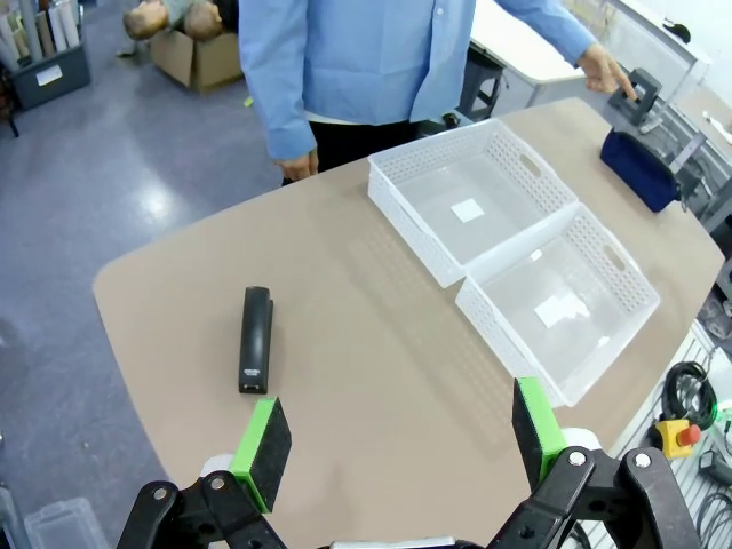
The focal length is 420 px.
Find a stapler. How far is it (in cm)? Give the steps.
Pixel: (255, 340)
Endpoints: (251, 394), (259, 286)
Size in pixels = √((259 − 251)² + (394 − 286)²) = 108 px
Real size ≈ 12.1 cm
Depth = focal length × real size / size in pixels = 420 × 12.1 / 108 = 47.1 cm
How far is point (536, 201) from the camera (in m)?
0.68
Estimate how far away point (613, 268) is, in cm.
60.3
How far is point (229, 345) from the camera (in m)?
0.47
